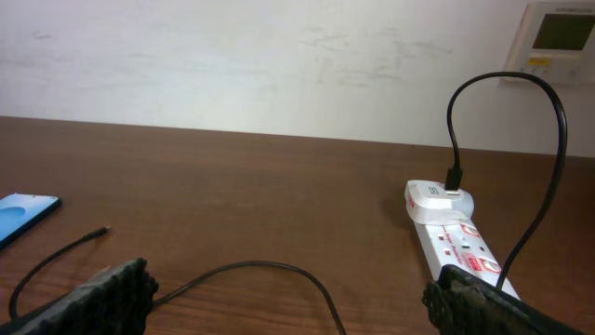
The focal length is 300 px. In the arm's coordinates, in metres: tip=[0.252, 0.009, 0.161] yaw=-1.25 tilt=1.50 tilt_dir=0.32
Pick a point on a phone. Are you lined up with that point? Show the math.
Phone: pixel (25, 208)
Spot straight below the gripper: below the image
Offset right in the image ≈ -0.334 m
Offset up in the image ≈ 0.237 m
Image right, in the arm's axes = (cos(yaw), sin(yaw)) = (cos(-1.25), sin(-1.25)) = (0.315, -0.949)
Image up, in the arm's axes = (-sin(yaw), cos(yaw)) = (0.949, 0.315)
Move = offset right × image right + offset up × image up = -0.334 × (0.315, -0.949) + 0.237 × (0.949, 0.315) = (0.120, 0.392) m
New position = tip + move = (0.252, 0.009) + (0.120, 0.392) = (0.372, 0.401) m
Length of the move = √(0.120² + 0.392²) = 0.410 m
Lined up (within 0.02 m)? 0.410 ≥ 0.02, so no
